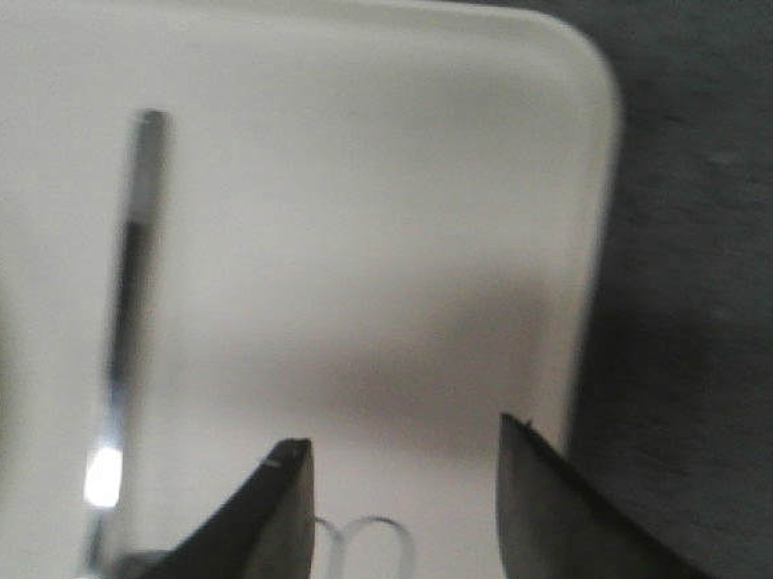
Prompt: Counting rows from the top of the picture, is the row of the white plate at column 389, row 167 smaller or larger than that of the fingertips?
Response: smaller

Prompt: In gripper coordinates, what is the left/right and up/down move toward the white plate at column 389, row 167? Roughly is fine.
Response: 1 centimeter to the left; 4 centimeters up

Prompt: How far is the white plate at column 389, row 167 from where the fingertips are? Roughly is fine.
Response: 11 centimeters

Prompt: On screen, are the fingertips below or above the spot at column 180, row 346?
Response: below

